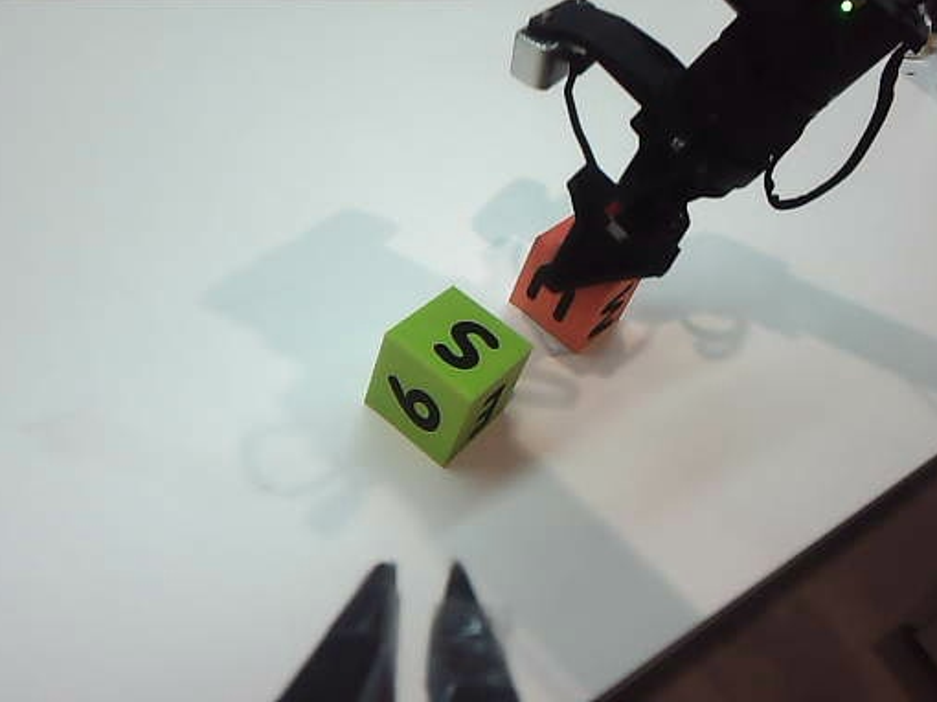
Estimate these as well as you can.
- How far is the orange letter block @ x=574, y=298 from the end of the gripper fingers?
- 35.6cm
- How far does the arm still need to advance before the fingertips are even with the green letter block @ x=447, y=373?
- 21.9cm
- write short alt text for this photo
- A black robot arm reaches over marked blocks on a white tabletop.
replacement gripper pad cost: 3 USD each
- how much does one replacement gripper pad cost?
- One replacement gripper pad costs 3 USD.
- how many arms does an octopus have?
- An octopus has eight arms.
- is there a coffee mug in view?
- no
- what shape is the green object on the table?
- a cube
